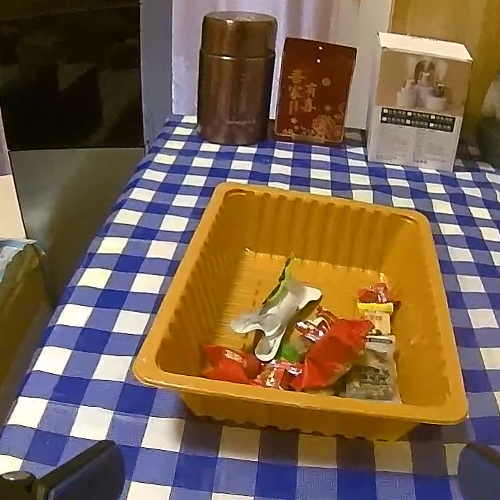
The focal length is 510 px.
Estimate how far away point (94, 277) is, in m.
0.48
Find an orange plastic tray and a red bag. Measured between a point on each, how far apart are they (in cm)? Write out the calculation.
Orange plastic tray: pixel (341, 244), depth ≈ 52.2 cm
Red bag: pixel (330, 359), depth ≈ 37.7 cm
Difference across the image ≈ 10.9 cm
Depth difference = 52.2 - 37.7 = 14.5 cm
Straight-line distance = √(difference across the image² + depth difference²) = √(10.9² + 14.5²) = 18.1 cm
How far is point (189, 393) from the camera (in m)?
0.34
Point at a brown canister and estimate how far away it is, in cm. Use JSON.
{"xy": [239, 40], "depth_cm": 64.9}
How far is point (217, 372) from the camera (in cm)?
35.9
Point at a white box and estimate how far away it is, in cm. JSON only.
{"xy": [422, 77], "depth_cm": 65.0}
